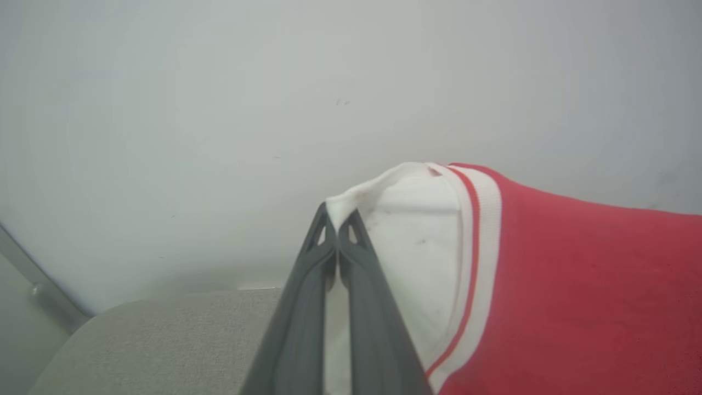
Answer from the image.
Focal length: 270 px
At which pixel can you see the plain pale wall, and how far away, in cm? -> (220, 109), 40.6 cm
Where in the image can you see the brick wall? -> I can't see the brick wall here.
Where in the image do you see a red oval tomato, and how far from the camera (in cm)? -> I can't see the red oval tomato here.
